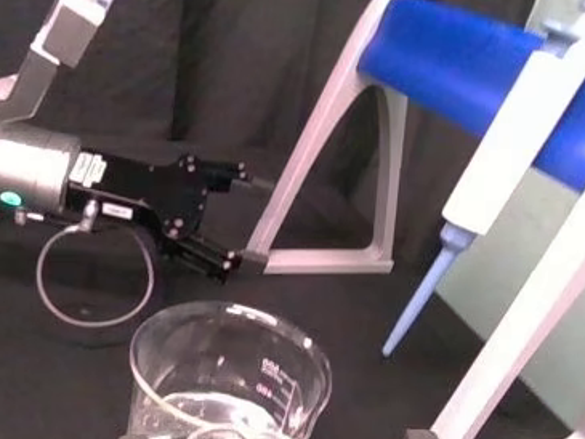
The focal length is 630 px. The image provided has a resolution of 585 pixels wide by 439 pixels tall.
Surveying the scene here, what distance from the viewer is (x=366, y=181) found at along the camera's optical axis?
3.507 feet

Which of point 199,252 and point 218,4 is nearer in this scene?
point 199,252

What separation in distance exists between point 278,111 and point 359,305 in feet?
1.423

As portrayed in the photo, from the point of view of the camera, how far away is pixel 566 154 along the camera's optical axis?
36.7 centimetres

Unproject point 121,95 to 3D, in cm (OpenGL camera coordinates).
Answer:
(-23.9, 17.3, -86.8)

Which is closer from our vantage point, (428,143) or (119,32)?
(119,32)

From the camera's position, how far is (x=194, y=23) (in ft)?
2.840

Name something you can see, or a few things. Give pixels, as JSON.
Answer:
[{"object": "beaker", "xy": [231, 382]}]

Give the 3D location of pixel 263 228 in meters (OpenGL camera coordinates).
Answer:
(-0.029, -0.009, -0.609)

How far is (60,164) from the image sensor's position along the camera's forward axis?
0.426 meters

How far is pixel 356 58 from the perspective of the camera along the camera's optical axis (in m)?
0.554

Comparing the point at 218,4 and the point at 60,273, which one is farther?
the point at 218,4

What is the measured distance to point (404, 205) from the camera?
1.070 meters

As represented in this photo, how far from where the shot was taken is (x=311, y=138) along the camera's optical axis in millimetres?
576

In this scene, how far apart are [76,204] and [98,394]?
0.135 metres

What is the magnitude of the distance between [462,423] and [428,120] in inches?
27.43

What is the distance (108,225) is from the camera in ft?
1.483

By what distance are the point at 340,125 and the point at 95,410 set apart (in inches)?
26.91
